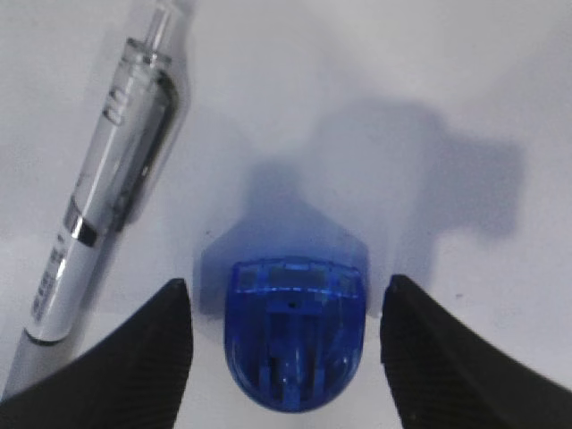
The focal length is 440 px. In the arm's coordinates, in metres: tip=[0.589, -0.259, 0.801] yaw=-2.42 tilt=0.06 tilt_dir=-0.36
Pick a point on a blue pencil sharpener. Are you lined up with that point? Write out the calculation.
Blue pencil sharpener: pixel (295, 321)
Spot straight below the gripper: (283, 289)
Offset right in the picture: about 0.003 m
Offset up in the picture: about -0.004 m
Picture right, in the arm's axes = (cos(yaw), sin(yaw)) = (cos(-2.42), sin(-2.42)) = (-0.751, -0.661)
Picture up, in the arm's axes = (-sin(yaw), cos(yaw)) = (0.661, -0.751)
Move = offset right * picture right + offset up * picture up = 0.003 * (-0.751, -0.661) + (-0.004) * (0.661, -0.751) = (-0.005, 0.001) m
Target = tip + move = (0.589, -0.259) + (-0.005, 0.001) = (0.584, -0.258) m
Distance to move = sqrt((-0.005)^2 + 0.001^2) = 0.005 m
Lined up (within 0.02 m)? 0.005 < 0.02, so yes
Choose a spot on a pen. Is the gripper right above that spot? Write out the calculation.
Pen: pixel (139, 109)
Spot straight below the gripper: (283, 289)
Offset right in the picture: about -0.034 m
Offset up in the picture: about 0.049 m
Picture right, in the arm's axes = (cos(yaw), sin(yaw)) = (cos(-2.42), sin(-2.42)) = (-0.751, -0.661)
Picture up, in the arm's axes = (-sin(yaw), cos(yaw)) = (0.661, -0.751)
Move = offset right * picture right + offset up * picture up = -0.034 * (-0.751, -0.661) + 0.049 * (0.661, -0.751) = (0.058, -0.014) m
Target = tip + move = (0.589, -0.259) + (0.058, -0.014) = (0.647, -0.273) m
Distance to move = sqrt(0.058^2 + (-0.014)^2) = 0.060 m
Lined up (within 0.02 m)? 0.060 >= 0.02, so no
